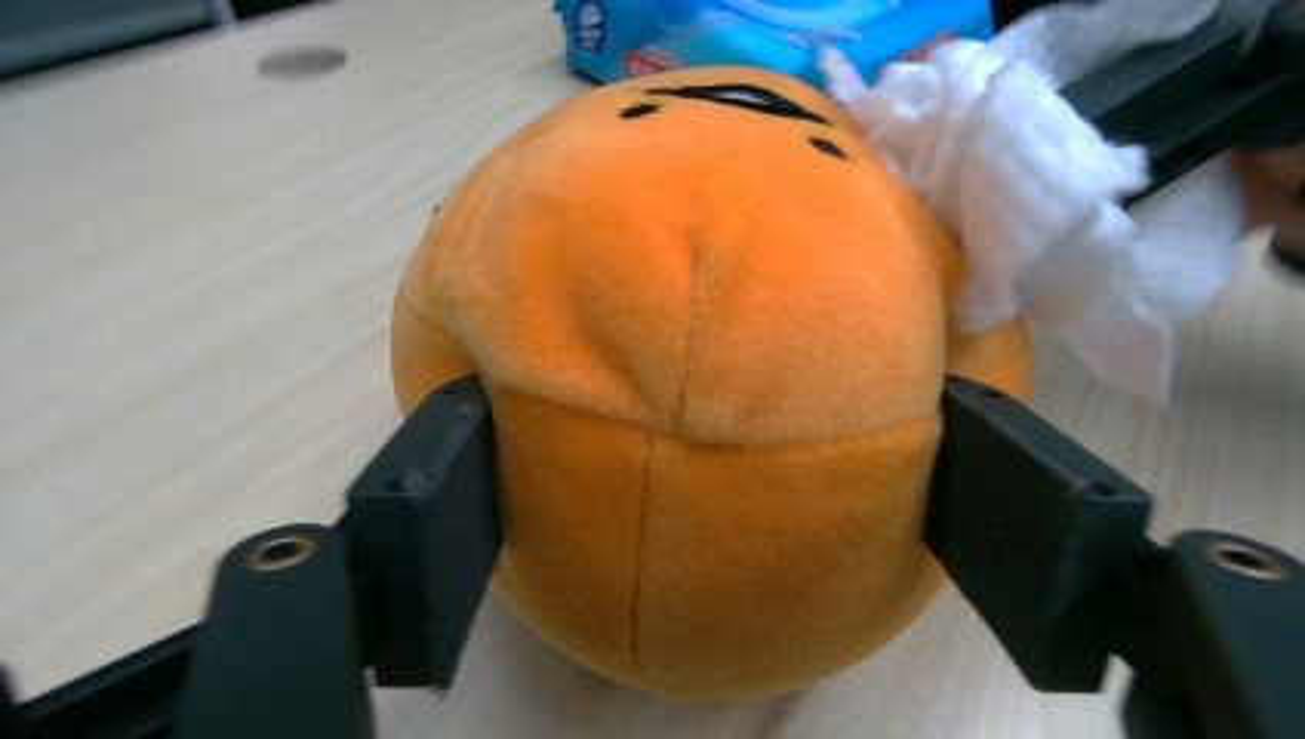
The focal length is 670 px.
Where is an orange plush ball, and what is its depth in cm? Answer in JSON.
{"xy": [687, 272], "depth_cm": 7.8}
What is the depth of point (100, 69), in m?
0.378
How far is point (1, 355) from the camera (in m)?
0.213
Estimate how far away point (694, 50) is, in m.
0.301
